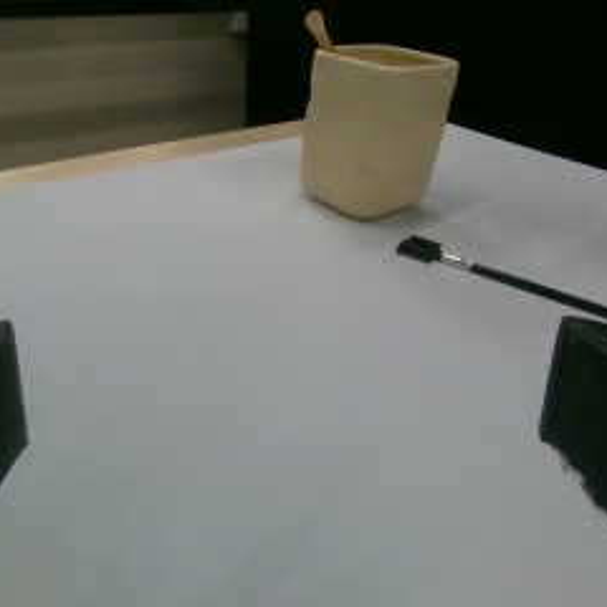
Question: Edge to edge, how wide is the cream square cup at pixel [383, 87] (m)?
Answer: 0.100 m or so.

